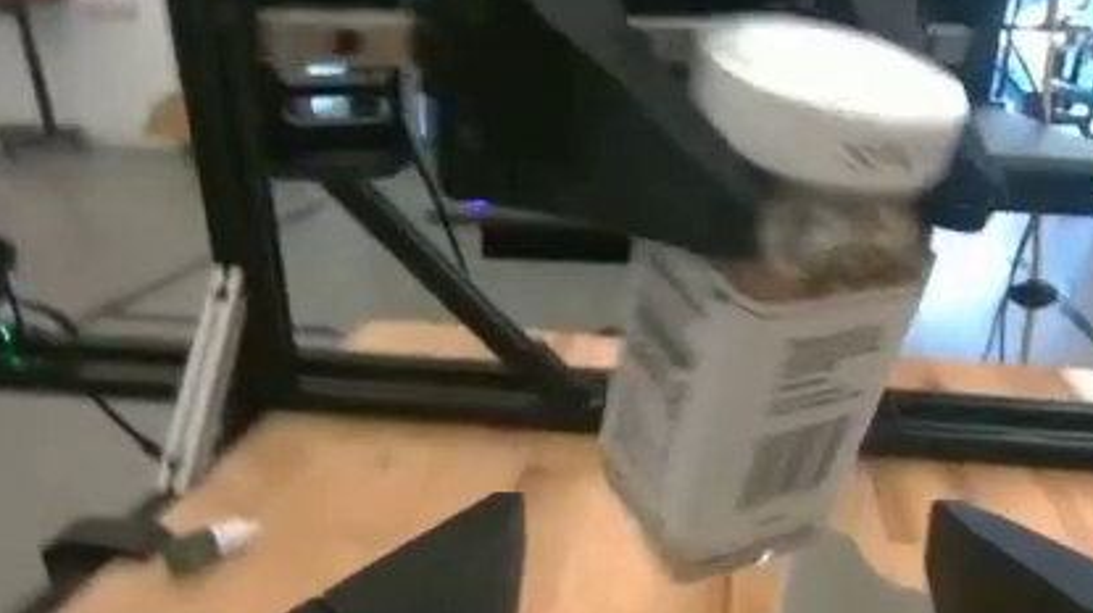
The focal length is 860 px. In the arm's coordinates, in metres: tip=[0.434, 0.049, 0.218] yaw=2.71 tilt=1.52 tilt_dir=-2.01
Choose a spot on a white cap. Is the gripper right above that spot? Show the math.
White cap: at (836, 109)
Where the gripper would land: below the image
Gap right in the image ≈ 0.012 m
Gap up in the image ≈ 0.034 m
Image right, in the arm's axes = (cos(yaw), sin(yaw)) = (cos(2.71), sin(2.71)) = (-0.908, 0.418)
Image up, in the arm's axes = (-sin(yaw), cos(yaw)) = (-0.418, -0.908)
Move = gap right * image right + gap up * image up = 0.012 * (-0.908, 0.418) + 0.034 * (-0.418, -0.908) = (-0.025, -0.026) m
Goal = tip + move = (0.434, 0.049) + (-0.025, -0.026) = (0.409, 0.023) m
Distance to move = sqrt((-0.025)^2 + (-0.026)^2) = 0.036 m
Lined up (within 0.02 m)? 0.036 >= 0.02, so no
